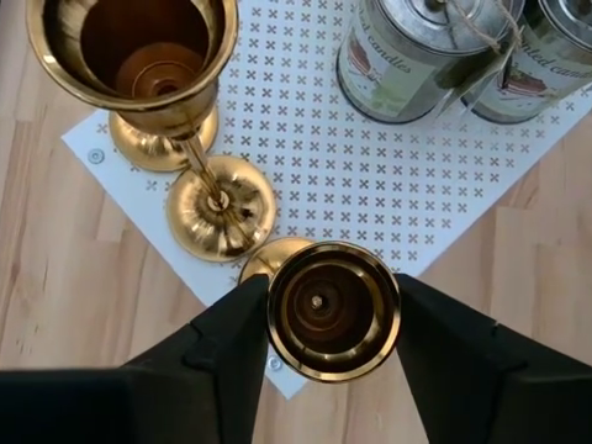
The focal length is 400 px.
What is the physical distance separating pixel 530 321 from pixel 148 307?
38.2cm

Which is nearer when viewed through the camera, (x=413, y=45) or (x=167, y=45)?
(x=167, y=45)

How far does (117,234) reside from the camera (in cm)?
37.9

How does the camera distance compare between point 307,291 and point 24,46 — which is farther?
point 24,46

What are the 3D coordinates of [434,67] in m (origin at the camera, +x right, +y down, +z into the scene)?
(0.068, -0.076, 0.196)

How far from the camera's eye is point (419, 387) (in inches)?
3.36

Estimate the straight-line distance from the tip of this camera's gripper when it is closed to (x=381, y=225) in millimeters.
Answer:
160

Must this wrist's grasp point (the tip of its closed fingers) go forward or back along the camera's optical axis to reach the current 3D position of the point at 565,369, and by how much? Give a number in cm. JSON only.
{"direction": "back", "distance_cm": 5.2}

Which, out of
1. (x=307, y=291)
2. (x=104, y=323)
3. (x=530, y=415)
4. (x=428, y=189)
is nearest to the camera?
(x=530, y=415)

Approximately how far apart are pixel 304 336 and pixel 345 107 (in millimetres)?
201

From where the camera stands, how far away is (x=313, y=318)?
108 mm

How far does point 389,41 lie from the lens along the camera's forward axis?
19.4cm

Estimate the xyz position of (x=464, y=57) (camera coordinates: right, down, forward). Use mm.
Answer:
(80, -78, 189)

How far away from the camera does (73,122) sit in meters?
0.388

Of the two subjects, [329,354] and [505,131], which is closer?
[329,354]

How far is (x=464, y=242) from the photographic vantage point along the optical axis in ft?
1.343

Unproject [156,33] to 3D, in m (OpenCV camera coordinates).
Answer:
(-0.029, -0.039, 0.082)

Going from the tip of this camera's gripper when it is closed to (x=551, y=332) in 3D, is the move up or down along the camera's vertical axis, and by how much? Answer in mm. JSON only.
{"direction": "down", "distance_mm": 94}

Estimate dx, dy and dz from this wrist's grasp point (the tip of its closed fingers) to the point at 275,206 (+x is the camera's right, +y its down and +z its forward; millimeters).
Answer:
(-23, -30, 142)

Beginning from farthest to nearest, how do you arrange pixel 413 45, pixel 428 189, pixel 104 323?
pixel 104 323 > pixel 428 189 > pixel 413 45

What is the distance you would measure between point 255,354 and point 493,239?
0.390 m

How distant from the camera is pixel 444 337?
7.3cm

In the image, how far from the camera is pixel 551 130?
0.922 ft

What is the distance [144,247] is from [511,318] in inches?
14.68

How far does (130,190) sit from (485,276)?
0.346 m

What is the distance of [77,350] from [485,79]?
0.387 m

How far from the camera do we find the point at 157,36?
8.3cm
